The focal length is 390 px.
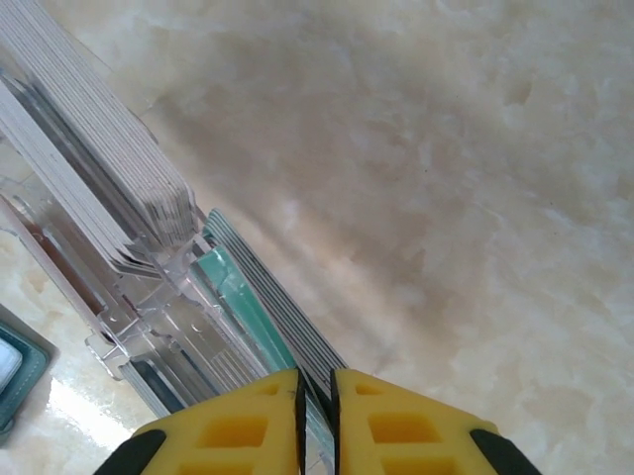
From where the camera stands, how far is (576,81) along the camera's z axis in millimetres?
218

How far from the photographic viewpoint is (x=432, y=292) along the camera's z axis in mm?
217

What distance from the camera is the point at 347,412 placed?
2.72 inches

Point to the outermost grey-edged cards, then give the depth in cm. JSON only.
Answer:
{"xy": [288, 317], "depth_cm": 10.3}

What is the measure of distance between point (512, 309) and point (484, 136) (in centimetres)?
9.8

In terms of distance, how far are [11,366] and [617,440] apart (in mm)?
334

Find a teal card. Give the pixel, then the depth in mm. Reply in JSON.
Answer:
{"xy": [238, 291], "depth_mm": 96}

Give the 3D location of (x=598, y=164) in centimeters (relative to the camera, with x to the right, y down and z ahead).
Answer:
(15.8, -4.3, 21.7)

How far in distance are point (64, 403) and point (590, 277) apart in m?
0.304

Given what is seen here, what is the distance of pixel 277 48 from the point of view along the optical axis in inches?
8.73

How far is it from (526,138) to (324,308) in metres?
0.149

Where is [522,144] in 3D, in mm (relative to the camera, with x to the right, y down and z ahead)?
(116, -55, 218)

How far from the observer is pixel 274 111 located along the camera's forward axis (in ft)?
0.725

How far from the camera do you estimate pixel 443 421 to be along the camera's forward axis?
0.066 metres

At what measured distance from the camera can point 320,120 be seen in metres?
0.220

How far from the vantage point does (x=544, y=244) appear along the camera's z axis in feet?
0.709
